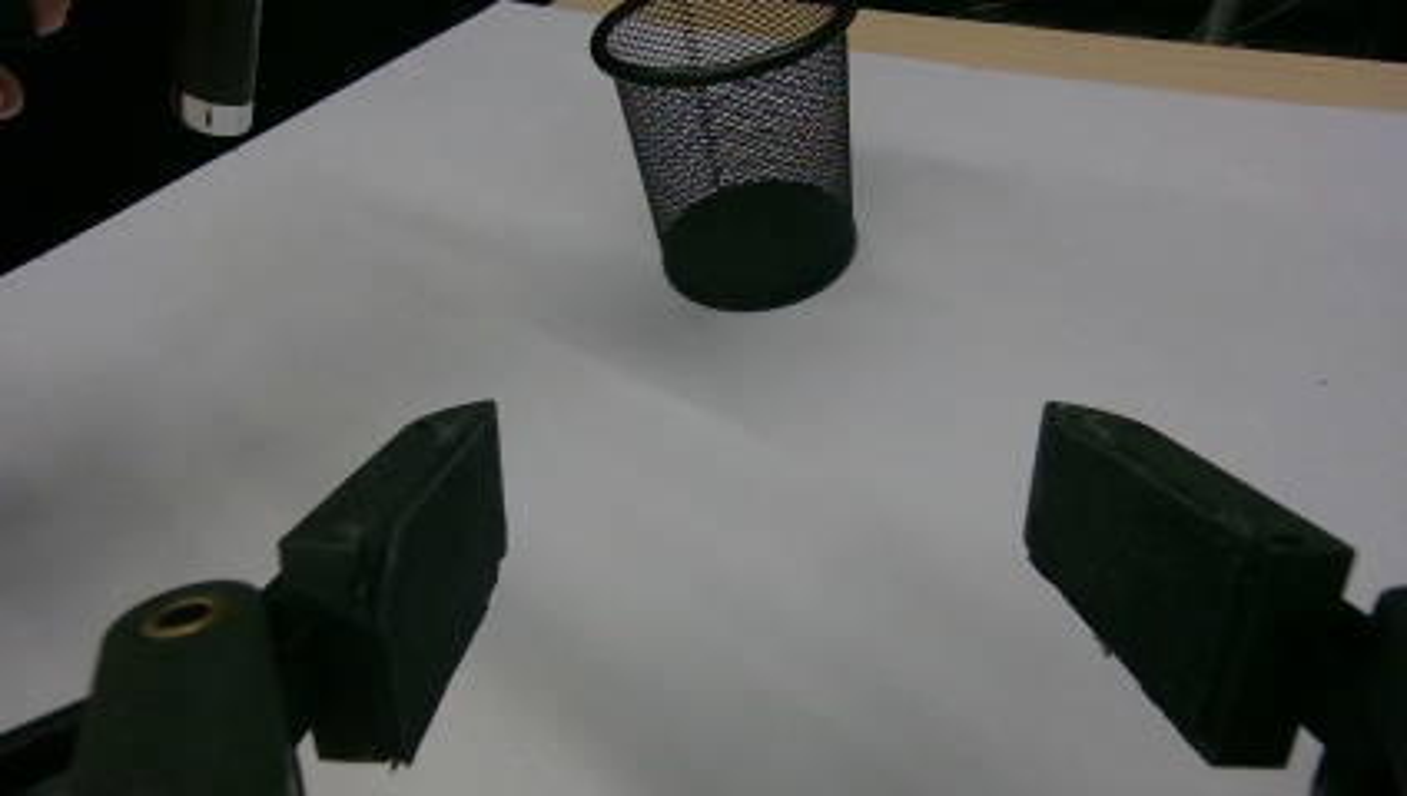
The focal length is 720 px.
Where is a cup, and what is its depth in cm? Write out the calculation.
Position in the image: (741, 150)
Endpoints: (635, 155), (847, 155)
Apparent size = 847 - 635 = 212 px
Real size ≈ 7.5 cm
Depth = focal length * real size / apparent size = 720 * 7.5 / 212 = 25.5 cm
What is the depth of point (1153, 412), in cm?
22.1
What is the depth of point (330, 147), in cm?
45.6
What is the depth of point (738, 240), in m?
0.262
